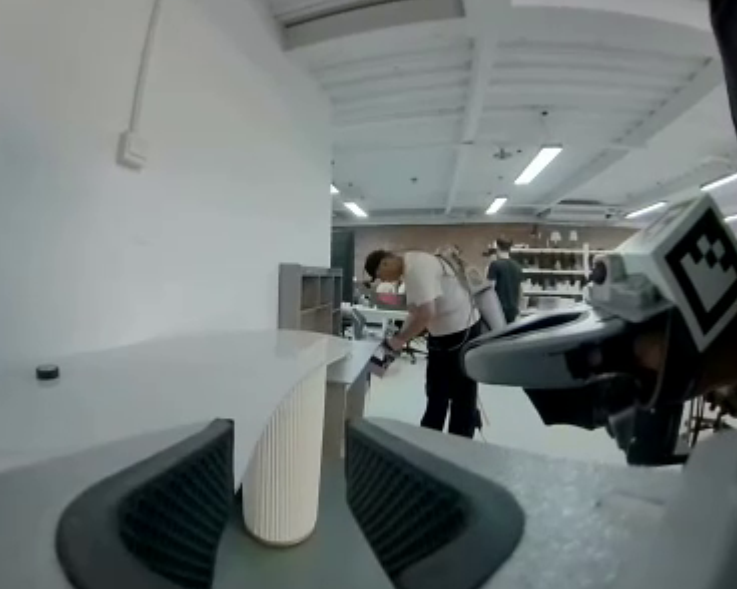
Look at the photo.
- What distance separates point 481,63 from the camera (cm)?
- 186.9 centimetres.
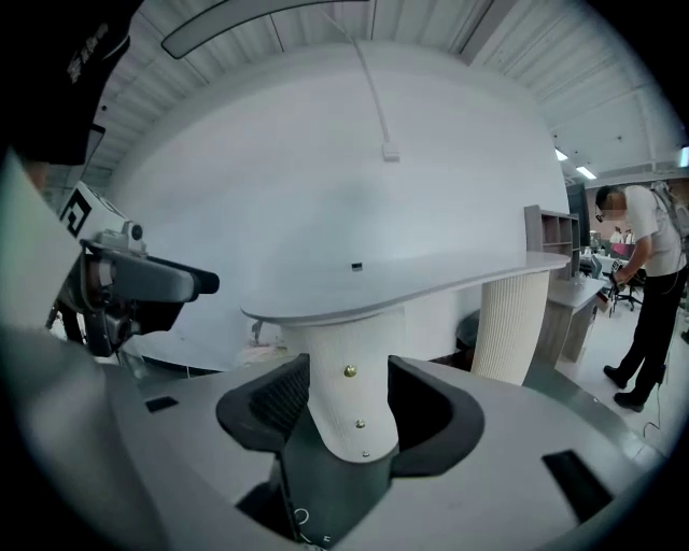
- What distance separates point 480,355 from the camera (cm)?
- 59.0 centimetres.
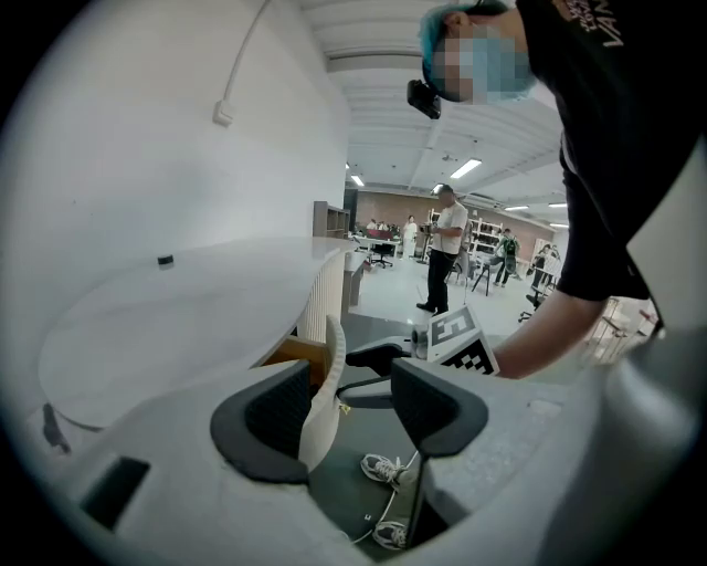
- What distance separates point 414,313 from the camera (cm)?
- 244.9 centimetres.
